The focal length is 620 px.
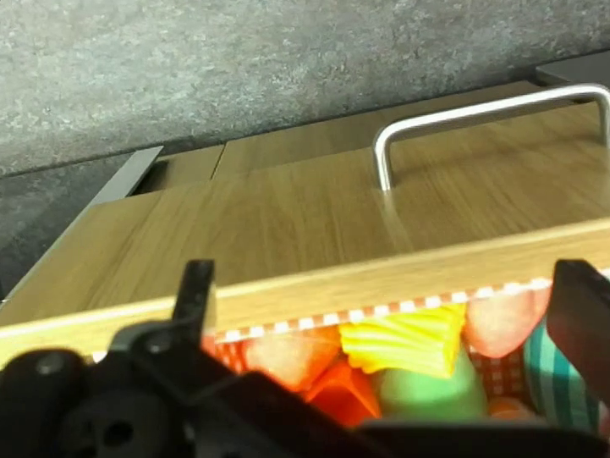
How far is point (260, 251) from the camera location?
0.259 m

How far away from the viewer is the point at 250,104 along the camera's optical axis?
103.2 cm

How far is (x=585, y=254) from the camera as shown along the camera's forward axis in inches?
9.06

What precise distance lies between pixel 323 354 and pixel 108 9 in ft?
2.740

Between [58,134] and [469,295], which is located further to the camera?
[58,134]

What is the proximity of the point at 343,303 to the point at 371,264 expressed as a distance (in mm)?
18

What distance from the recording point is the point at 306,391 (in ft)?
1.054

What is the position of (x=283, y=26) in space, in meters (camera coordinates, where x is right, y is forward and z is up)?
(-0.034, 0.988, 0.326)

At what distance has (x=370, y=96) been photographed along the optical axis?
1033 mm

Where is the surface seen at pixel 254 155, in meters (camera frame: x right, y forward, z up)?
(-0.069, 0.836, 0.100)

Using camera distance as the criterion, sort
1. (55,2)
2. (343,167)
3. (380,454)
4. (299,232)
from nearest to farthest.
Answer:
(380,454) < (299,232) < (343,167) < (55,2)

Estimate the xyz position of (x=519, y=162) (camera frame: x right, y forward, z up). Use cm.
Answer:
(9.8, 29.4, 3.1)

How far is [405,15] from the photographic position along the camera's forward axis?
98.7cm

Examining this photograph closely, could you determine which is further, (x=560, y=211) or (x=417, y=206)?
(x=417, y=206)

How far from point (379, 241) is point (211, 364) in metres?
0.145

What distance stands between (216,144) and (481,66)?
17.92 inches

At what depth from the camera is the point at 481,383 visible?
1.097 ft

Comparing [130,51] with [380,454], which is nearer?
[380,454]

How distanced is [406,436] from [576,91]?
230mm

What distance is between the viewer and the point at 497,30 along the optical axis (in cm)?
100.0

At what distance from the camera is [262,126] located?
1.047m

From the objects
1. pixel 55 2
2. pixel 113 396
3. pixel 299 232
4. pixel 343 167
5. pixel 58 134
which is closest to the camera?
pixel 113 396

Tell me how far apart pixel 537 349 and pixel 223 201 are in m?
0.176
